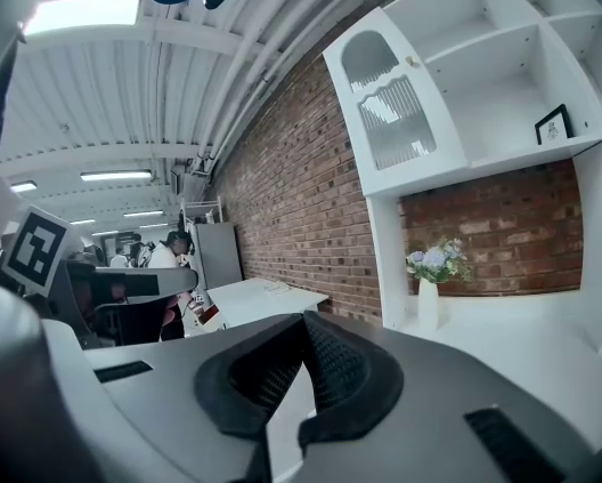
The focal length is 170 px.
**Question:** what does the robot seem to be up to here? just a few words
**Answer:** not clear, maybe approaching a white cabinet

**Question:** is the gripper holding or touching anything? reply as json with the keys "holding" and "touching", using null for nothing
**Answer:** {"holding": null, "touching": null}

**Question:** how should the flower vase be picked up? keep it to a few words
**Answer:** gently, around the body, keeping it upright

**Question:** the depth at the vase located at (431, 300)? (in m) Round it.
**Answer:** 0.5 m

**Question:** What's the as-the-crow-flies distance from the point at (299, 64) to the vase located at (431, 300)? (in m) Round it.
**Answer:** 1.7 m

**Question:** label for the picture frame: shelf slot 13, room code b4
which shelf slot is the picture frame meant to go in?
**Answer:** it's meant to go in shelf slot 13.

